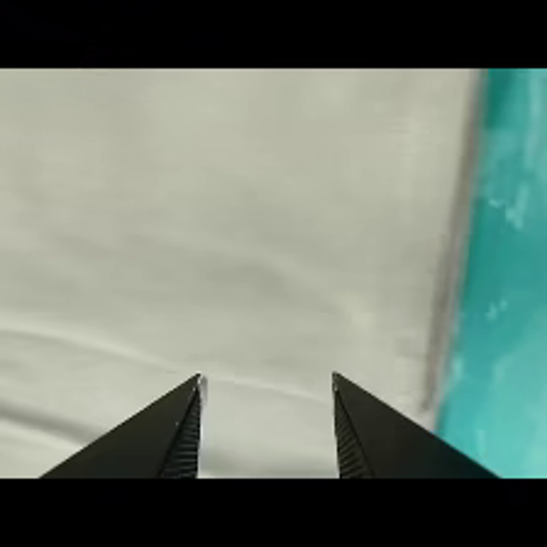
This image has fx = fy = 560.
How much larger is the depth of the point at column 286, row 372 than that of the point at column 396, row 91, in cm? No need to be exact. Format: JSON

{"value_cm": 5}

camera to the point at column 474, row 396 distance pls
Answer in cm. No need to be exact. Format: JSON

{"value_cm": 22}

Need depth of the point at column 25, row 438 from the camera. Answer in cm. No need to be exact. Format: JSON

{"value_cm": 32}

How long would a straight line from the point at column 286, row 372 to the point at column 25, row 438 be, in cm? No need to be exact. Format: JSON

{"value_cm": 16}

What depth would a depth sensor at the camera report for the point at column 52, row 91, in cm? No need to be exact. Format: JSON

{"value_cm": 24}

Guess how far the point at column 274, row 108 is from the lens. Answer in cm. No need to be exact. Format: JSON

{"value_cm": 21}

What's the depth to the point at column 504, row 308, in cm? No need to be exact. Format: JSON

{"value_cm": 21}

